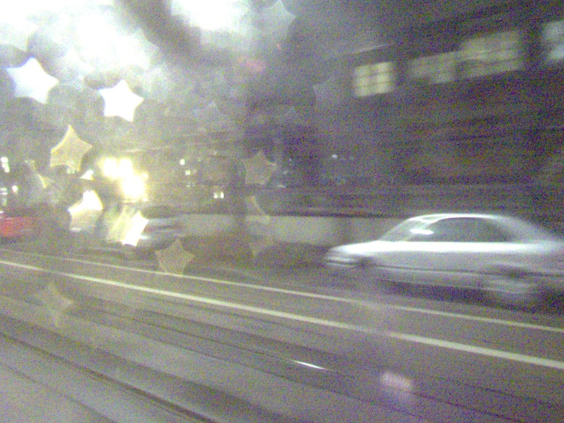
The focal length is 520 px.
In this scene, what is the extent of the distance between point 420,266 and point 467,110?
1535 cm

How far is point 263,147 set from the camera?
31000 mm

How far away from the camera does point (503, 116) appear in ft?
68.7

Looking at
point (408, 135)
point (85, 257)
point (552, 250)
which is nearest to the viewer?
point (552, 250)

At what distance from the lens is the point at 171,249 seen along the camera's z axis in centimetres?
1511

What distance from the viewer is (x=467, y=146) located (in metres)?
22.1

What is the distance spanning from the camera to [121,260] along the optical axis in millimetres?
14683

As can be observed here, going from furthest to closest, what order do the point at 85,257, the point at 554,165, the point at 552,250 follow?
the point at 554,165, the point at 85,257, the point at 552,250

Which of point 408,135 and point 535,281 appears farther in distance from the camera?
point 408,135

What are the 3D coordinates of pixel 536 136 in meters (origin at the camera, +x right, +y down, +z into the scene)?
(9.99, -2.88, 20.14)

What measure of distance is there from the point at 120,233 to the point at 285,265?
5.41m

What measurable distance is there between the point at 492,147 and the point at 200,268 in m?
14.7

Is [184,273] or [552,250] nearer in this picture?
[552,250]

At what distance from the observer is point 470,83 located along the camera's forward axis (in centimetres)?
2025

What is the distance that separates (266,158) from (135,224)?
54.3 feet

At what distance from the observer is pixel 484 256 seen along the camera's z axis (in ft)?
25.7

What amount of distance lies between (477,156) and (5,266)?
18.0m

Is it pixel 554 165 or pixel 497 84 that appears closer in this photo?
pixel 554 165

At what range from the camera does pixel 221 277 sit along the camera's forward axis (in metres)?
11.5

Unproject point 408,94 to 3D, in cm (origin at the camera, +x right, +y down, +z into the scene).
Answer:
(543, -490, 2208)

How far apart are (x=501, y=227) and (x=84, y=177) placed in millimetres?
63582

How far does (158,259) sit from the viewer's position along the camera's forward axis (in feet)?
48.3

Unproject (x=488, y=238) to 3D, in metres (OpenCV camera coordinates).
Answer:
(3.12, 0.39, 7.80)
